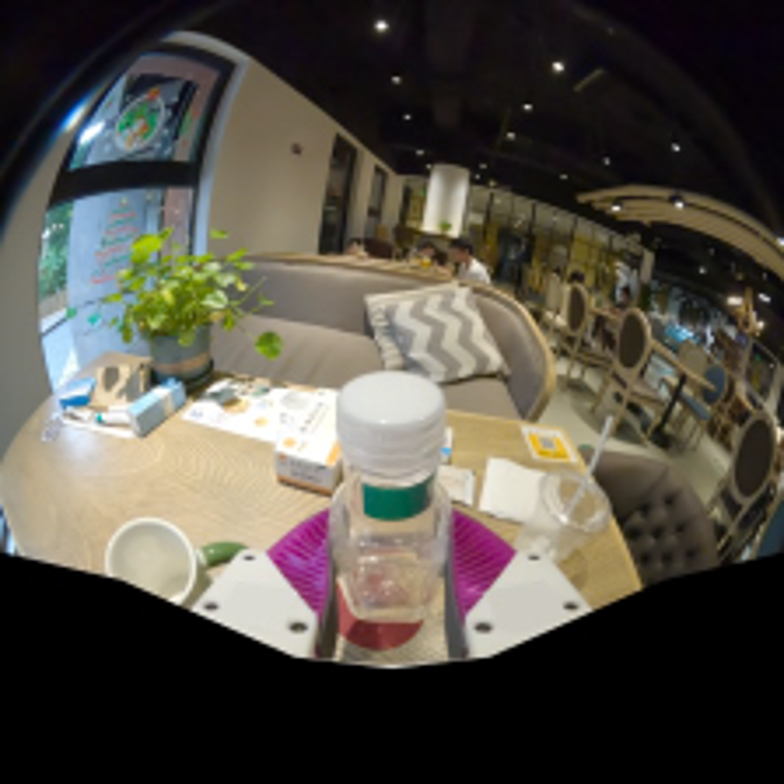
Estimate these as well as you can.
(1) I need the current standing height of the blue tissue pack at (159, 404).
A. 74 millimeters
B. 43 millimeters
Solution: B
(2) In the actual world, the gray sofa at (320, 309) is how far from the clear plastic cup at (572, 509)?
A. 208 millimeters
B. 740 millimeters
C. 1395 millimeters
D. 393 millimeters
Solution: C
